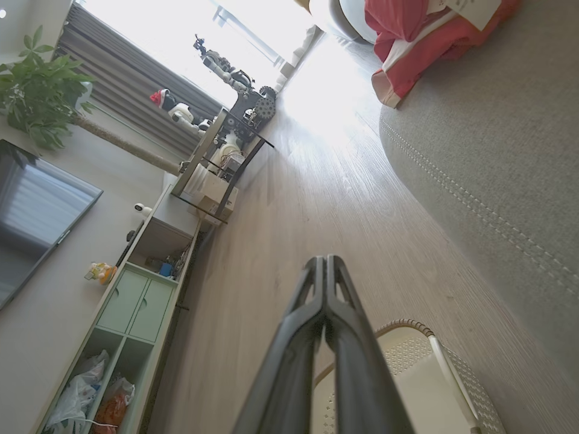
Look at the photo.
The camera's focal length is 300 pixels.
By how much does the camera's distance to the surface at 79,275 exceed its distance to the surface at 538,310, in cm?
197

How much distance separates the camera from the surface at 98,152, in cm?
319

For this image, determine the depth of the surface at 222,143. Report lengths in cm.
359

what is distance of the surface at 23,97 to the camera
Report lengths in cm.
307

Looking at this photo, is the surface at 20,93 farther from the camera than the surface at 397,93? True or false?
true

